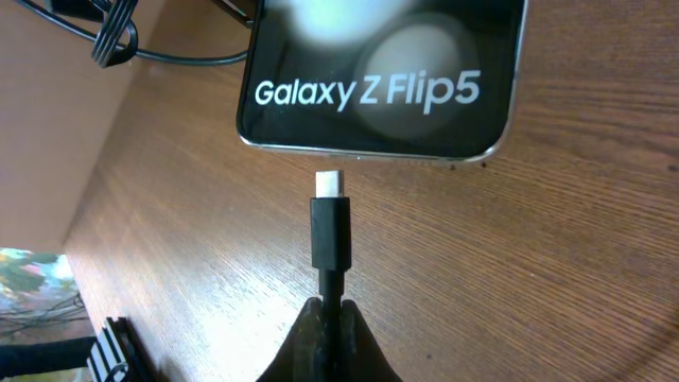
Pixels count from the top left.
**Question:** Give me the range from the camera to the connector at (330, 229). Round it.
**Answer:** About 0.09 m

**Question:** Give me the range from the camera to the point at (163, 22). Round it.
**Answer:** About 0.62 m

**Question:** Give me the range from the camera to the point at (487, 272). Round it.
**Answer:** About 0.19 m

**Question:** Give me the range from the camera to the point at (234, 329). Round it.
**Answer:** About 0.30 m

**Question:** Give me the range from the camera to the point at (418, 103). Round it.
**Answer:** About 0.07 m

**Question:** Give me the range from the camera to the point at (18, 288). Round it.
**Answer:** About 2.24 m

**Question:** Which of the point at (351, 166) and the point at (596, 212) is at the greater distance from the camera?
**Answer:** The point at (351, 166)

